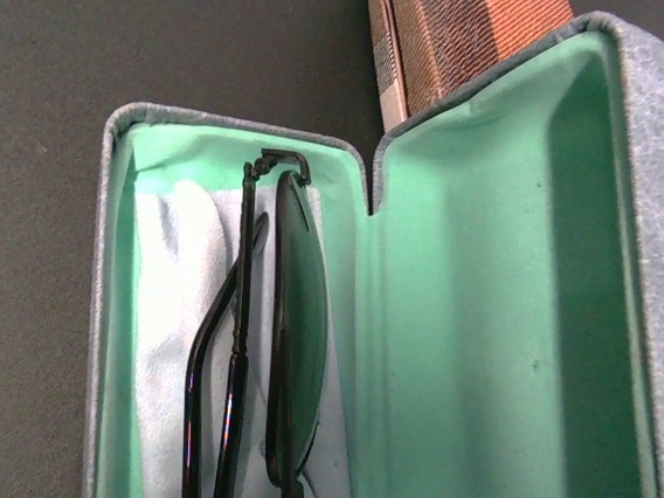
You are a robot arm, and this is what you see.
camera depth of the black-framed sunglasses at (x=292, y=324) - 0.119 m.
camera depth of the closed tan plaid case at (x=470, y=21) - 0.141 m.
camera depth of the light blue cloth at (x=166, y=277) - 0.113 m.
